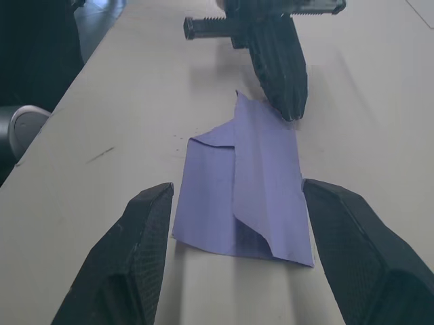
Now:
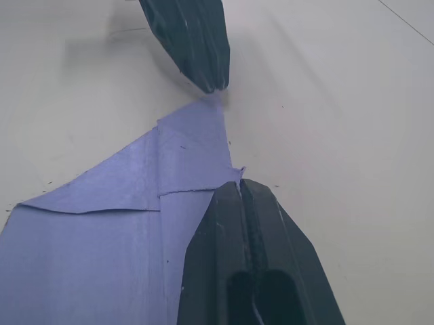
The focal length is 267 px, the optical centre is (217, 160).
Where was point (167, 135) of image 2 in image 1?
[255, 113]
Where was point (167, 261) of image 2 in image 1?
[254, 177]
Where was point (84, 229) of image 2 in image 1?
[210, 154]
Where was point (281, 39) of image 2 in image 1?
[336, 58]
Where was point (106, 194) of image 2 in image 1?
[221, 139]
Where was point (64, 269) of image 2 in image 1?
[201, 171]
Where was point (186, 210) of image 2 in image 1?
[265, 154]
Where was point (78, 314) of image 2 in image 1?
[208, 193]
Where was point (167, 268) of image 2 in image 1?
[254, 180]
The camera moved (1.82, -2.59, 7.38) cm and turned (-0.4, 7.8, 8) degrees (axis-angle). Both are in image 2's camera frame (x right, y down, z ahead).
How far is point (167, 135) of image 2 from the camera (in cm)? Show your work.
Match in image 1: (255, 113)
Lens distortion: small
Corrected for the turn = (255, 113) rotated by (0.4, -7.8, -8) degrees = (212, 109)
Disparity in x = 212 - 167 = 45 px
Pixels from centre = 212 - 217 = -5 px
Depth = (focal length * move right - pixels from centre * move ahead) / disparity = (267 * 1.82 - (-5) * 7.38) / 45 = (485.94 - (-36.9)) / 45 = 522.84 / 45 = 11.6 cm
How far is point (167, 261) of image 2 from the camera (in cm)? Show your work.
Match in image 1: (254, 177)
Lens distortion: small
Corrected for the turn = (254, 177) rotated by (0.4, -7.8, -8) degrees = (219, 172)
Disparity in y = 172 - 261 = -89 px
Pixels from centre = 172 - 160 = 12 px
Depth = (focal length * move down - pixels from centre * move ahead) / disparity = (267 * (-2.59) - 12 * 7.38) / (-89) = (-691.53 - 88.56) / (-89) = -780.09 / (-89) = 8.8 cm
